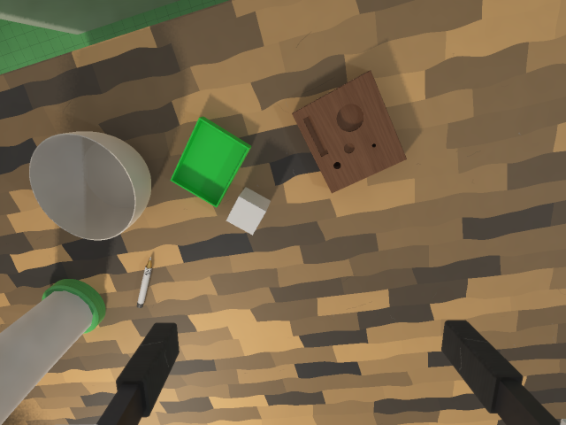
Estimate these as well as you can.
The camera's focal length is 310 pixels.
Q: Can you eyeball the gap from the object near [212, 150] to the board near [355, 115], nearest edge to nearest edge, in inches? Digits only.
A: 2.4
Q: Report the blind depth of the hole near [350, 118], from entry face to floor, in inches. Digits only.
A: 0.2
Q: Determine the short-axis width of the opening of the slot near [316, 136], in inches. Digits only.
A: 0.3
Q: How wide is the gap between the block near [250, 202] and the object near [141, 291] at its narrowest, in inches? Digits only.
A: 5.6
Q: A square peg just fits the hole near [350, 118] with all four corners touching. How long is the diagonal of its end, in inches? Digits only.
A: 1.1
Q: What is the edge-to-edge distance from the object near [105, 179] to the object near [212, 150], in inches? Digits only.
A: 0.9
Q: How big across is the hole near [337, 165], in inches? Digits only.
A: 0.3
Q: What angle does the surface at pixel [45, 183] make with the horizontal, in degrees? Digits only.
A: 86
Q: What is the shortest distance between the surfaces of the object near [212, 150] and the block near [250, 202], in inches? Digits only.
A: 0.7
